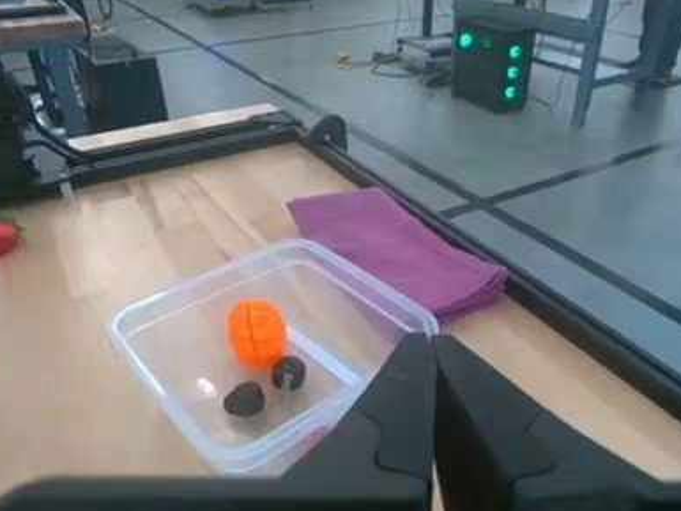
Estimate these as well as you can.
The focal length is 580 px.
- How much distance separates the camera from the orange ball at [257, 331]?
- 0.42 m.
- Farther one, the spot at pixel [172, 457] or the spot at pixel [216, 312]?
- The spot at pixel [216, 312].
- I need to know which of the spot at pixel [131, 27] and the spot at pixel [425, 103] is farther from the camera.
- The spot at pixel [131, 27].
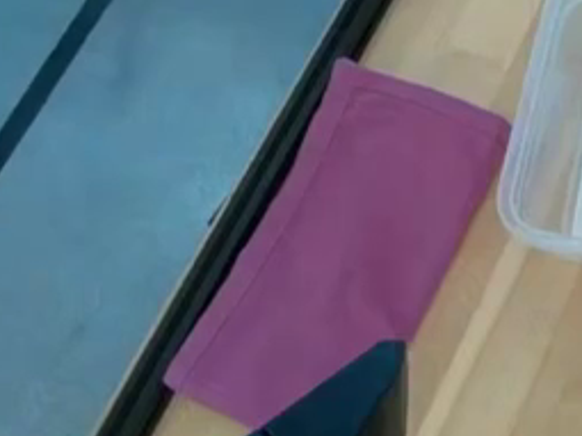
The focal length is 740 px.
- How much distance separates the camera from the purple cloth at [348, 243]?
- 0.44 m.
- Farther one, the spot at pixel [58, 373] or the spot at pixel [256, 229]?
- The spot at pixel [58, 373].
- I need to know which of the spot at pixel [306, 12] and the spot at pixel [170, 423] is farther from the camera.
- The spot at pixel [306, 12].
